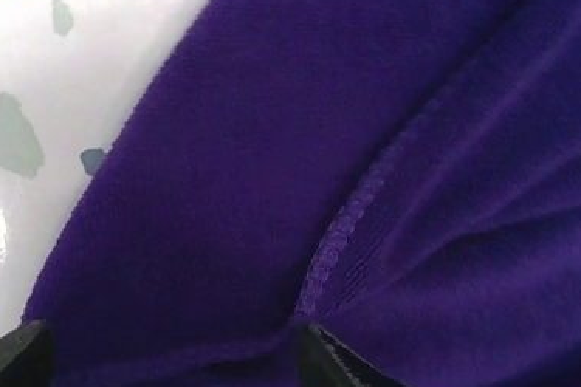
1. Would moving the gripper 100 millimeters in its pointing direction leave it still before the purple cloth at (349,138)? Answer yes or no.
No
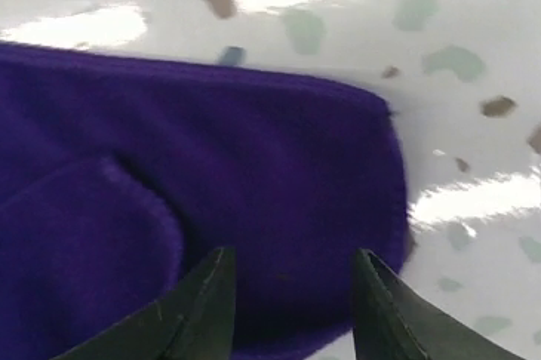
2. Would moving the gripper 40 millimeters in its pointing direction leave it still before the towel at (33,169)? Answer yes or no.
Yes
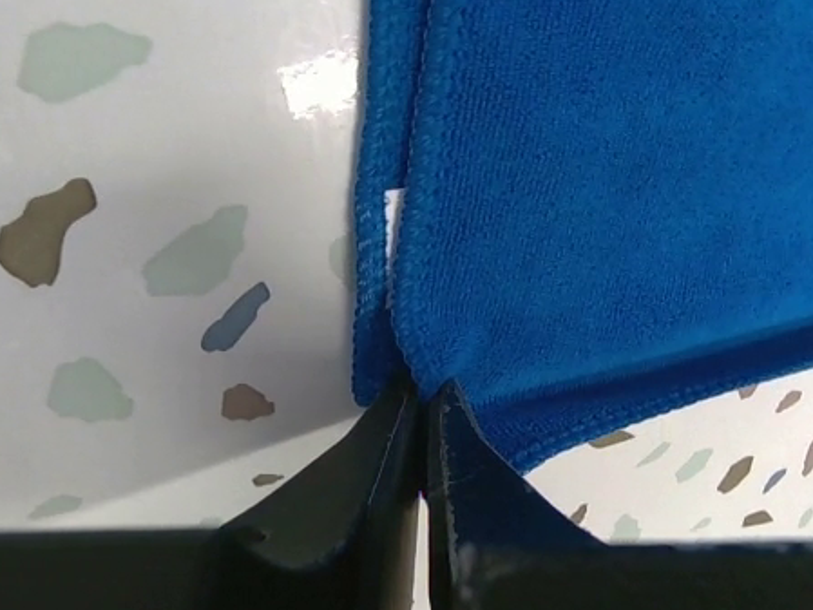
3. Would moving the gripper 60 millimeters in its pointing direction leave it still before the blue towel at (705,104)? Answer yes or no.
No
